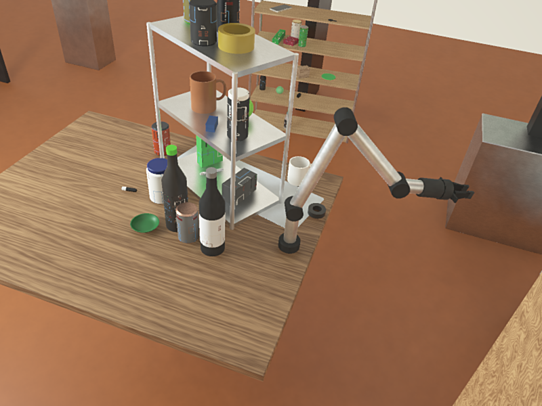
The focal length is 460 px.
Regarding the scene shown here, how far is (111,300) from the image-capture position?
4.202ft

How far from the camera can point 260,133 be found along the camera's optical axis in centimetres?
146.5

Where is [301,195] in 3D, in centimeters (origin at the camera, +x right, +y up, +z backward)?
(8.8, 2.2, -132.6)

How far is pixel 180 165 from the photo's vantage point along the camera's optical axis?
1.752 metres

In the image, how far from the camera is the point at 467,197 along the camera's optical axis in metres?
1.368

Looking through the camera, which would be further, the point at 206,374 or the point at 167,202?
the point at 206,374

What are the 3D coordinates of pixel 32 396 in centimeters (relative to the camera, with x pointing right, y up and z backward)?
(-95.2, -77.1, -185.1)

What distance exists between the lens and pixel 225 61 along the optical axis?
123.1cm

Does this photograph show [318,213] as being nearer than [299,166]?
Yes

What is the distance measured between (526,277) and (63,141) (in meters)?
2.418

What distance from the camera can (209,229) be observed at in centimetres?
135.5

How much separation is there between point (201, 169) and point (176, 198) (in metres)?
0.350

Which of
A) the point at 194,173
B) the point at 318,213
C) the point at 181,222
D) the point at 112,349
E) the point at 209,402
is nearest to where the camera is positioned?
the point at 181,222

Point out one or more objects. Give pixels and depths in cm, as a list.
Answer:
- can [203, 22]: 125.1 cm
- jar [241, 114]: 135.8 cm
- bottle [212, 216]: 132.5 cm

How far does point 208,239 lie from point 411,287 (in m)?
1.427

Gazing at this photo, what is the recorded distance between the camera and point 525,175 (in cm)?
242.6

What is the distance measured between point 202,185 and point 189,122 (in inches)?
10.50

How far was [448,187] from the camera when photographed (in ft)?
4.341
